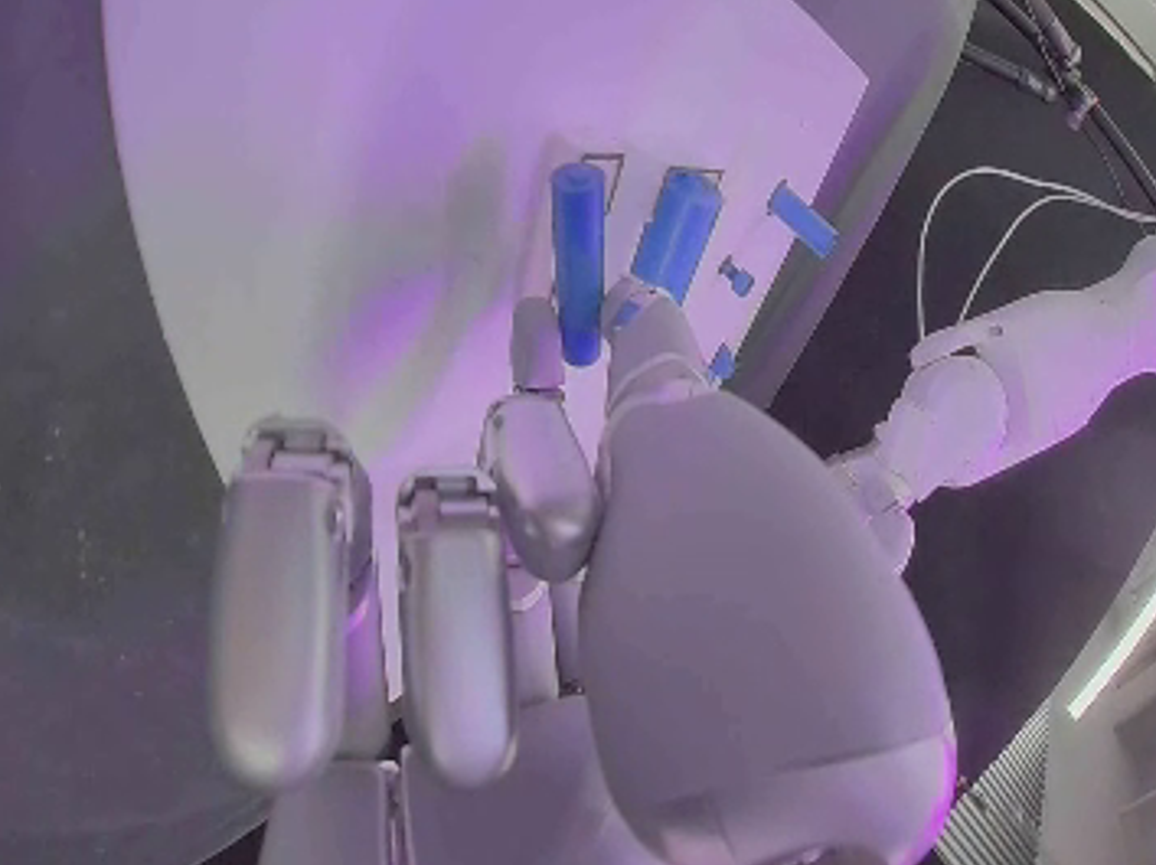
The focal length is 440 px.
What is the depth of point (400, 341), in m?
0.125
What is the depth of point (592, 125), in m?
0.130
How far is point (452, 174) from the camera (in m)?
0.106
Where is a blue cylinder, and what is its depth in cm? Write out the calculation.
Location: (690, 204)
Edges: (650, 222), (705, 244)
Size in pixels = sqrt((705 - 650)^2 + (244 - 222)^2) = 59 px
Physical size: about 2.2 cm
Depth = focal length * physical size / size in pixels = 440 * 2.2 / 59 = 16.4 cm
